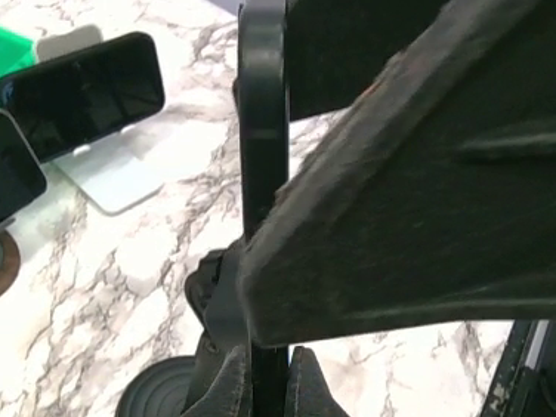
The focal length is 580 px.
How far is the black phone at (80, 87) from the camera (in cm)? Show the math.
Actual size ≈ 7.3 cm
Opposite edges: (69, 55), (100, 138)
Size in pixels = √((100 − 69)² + (138 − 55)²) = 89 px
Depth = focal length × actual size ÷ size in pixels = 580 × 7.3 ÷ 89 = 47.6 cm
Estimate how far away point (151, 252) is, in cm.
52.5
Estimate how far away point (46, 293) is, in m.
0.474
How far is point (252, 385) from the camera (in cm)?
11.5
